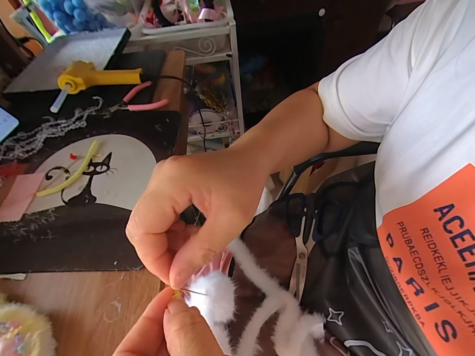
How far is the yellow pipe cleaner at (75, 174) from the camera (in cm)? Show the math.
Opposite edges: (38, 196), (99, 142)
Actual size ≈ 11.1 cm
Apparent size = √((99 − 38)² + (196 − 142)²) = 81 px
Focal length ≈ 230 px
Depth = focal length × actual size / apparent size = 230 × 11.1 / 81 = 31.5 cm
